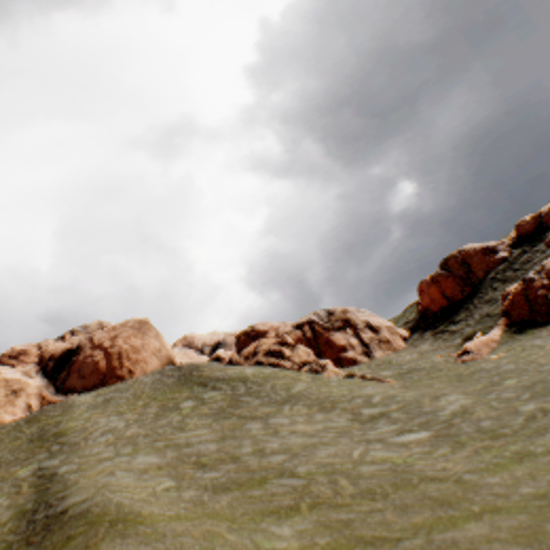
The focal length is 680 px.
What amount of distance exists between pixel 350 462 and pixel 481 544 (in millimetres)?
8424

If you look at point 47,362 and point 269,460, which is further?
point 47,362

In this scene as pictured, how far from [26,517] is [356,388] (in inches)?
707

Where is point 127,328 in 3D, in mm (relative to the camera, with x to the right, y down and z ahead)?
(-11852, 4109, 52606)

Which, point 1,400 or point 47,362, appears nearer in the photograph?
point 1,400

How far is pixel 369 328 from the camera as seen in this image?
5229 cm

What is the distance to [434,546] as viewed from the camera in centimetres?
1567

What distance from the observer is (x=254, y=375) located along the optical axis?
39.6m

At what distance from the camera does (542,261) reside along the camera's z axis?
4757cm

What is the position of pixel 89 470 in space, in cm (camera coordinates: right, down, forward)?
(-739, 753, 2649)

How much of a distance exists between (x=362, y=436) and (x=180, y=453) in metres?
7.01

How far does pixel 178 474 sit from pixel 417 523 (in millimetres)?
9541

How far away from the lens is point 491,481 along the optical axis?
63.9ft

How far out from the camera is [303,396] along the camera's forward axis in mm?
34728

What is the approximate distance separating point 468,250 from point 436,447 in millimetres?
33266

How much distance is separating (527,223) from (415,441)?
3195 centimetres

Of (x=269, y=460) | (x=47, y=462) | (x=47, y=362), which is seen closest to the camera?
(x=269, y=460)

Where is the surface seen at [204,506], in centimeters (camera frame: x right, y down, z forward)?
(-223, 658, 2021)

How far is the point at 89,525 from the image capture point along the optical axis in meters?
18.6

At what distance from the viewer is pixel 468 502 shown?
1815cm

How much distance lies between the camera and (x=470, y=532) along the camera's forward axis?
1612cm

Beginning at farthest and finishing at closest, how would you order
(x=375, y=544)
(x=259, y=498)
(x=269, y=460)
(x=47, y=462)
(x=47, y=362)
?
(x=47, y=362) → (x=47, y=462) → (x=269, y=460) → (x=259, y=498) → (x=375, y=544)

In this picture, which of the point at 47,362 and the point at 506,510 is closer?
the point at 506,510
